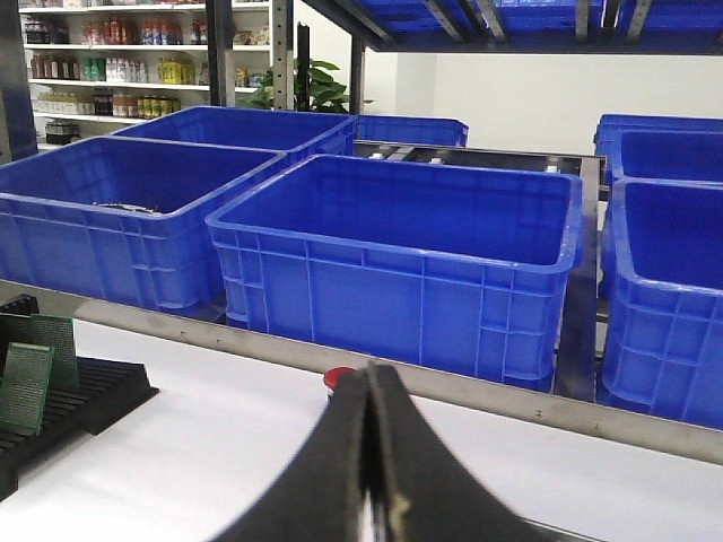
what's the real distance the point at (x=388, y=120) to the point at (x=26, y=514)
199.7 cm
Checking: how far is the point at (x=367, y=448) from the point at (x=601, y=487)?
50.8 cm
Measure how far the point at (x=350, y=390) and the point at (x=41, y=328) are from each other.
60.1 cm
Need depth of the point at (x=26, y=514) from the camera.
46.1 cm
depth from camera for the point at (x=388, y=120)
226.1 cm
Is the camera closer to the point at (x=558, y=186) than to the point at (x=350, y=390)? Answer yes or no.
no
Between the point at (x=41, y=328) and the point at (x=367, y=448), which is nearer the lens?
the point at (x=367, y=448)
